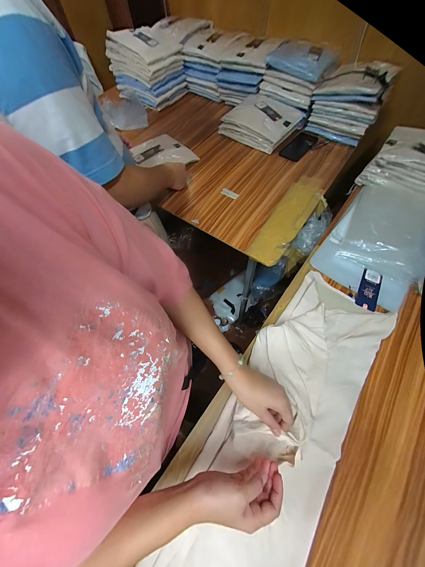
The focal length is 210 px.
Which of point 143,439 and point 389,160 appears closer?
point 143,439

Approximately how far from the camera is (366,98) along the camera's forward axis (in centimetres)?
69.6

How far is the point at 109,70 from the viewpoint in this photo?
0.991 metres

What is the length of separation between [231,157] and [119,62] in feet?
2.293

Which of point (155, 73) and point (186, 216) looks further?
point (155, 73)

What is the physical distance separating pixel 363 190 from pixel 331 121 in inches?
13.41

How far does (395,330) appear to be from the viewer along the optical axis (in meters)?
0.465

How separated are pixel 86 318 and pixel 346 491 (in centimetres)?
50.2

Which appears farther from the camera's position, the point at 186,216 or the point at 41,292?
the point at 186,216

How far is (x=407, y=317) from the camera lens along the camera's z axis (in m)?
0.481

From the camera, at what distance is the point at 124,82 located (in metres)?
0.970

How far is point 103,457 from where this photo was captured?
18.4 centimetres

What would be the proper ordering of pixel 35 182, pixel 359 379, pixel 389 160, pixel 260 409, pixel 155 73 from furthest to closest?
pixel 155 73, pixel 389 160, pixel 359 379, pixel 260 409, pixel 35 182

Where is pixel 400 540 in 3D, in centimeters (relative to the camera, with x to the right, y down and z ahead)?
(29.5, 40.3, 32.2)

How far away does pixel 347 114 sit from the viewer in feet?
2.451

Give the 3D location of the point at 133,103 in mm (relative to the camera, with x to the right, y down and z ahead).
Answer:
(-383, -874, 1001)

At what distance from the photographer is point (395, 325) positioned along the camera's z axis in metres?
0.467

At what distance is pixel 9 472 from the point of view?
0.133 m

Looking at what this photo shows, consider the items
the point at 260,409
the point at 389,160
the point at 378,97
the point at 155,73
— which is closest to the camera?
the point at 260,409

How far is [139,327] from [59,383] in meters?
0.073

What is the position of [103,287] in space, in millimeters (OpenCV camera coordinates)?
(-94, 3, 176)

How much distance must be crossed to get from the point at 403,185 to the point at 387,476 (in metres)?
0.744

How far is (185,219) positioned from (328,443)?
25.64 inches
